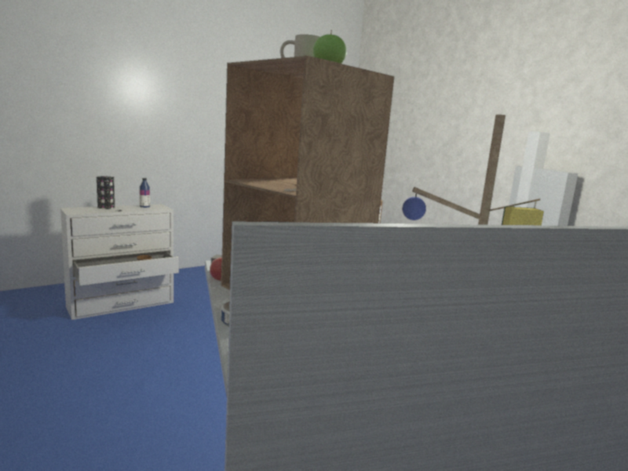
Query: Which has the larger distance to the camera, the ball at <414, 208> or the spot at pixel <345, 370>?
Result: the ball at <414, 208>
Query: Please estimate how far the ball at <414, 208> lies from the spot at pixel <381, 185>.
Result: 159 mm
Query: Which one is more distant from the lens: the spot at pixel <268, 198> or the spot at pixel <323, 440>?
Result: the spot at pixel <268, 198>
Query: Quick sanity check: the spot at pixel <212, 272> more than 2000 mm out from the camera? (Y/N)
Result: N
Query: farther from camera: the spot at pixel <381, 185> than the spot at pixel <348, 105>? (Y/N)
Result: Y
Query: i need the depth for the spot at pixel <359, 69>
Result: 1015 mm
